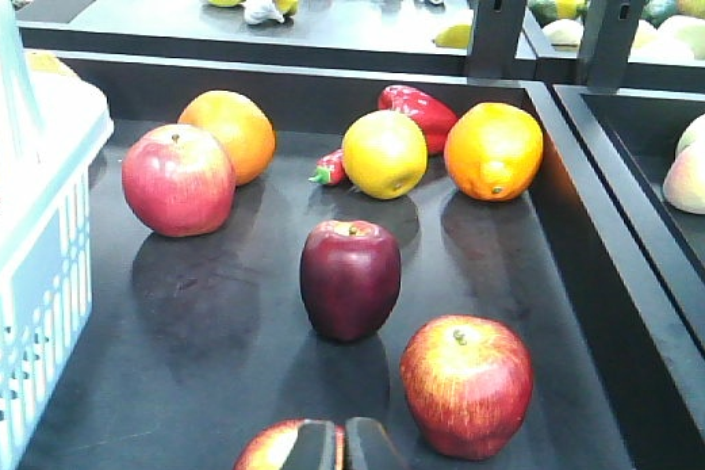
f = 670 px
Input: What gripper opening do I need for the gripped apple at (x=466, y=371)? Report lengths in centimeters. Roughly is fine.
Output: Somewhere near 7 cm.
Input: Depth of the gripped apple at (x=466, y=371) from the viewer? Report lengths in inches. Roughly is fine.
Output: Around 14 in.
